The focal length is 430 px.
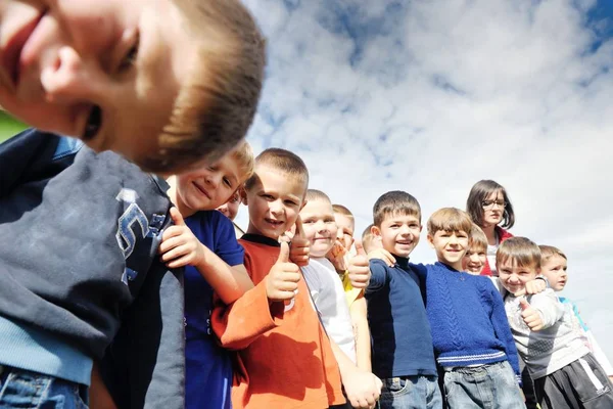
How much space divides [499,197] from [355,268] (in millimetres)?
2944

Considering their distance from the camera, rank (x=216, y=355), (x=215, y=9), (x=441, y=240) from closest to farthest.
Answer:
(x=215, y=9) < (x=216, y=355) < (x=441, y=240)

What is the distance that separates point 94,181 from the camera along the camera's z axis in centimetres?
110

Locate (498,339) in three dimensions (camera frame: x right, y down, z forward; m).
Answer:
(1.44, 1.02, 3.25)

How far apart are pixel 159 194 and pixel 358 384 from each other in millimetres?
1324

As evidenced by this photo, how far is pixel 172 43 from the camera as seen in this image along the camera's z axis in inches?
22.6

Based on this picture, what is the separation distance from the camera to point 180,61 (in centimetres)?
58

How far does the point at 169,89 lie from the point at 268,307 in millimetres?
1041

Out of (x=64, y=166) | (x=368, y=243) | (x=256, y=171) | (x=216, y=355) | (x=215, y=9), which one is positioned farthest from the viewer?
(x=368, y=243)

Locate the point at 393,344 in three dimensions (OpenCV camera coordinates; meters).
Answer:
(0.58, 0.92, 2.86)

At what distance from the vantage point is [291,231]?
9.55ft

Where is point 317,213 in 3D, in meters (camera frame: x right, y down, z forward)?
(0.07, 0.06, 2.95)

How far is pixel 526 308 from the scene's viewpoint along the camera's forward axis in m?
3.63

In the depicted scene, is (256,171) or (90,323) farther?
(256,171)

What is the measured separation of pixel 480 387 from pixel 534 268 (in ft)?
5.40

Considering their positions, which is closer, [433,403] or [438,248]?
[433,403]

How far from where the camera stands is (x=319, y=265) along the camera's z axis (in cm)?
266

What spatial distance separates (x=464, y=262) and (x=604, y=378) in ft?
5.02

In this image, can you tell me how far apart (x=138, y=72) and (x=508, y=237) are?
4.64m

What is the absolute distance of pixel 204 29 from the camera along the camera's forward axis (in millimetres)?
598

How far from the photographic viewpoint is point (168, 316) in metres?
1.20

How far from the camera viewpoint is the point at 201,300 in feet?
5.58

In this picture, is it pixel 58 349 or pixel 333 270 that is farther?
pixel 333 270
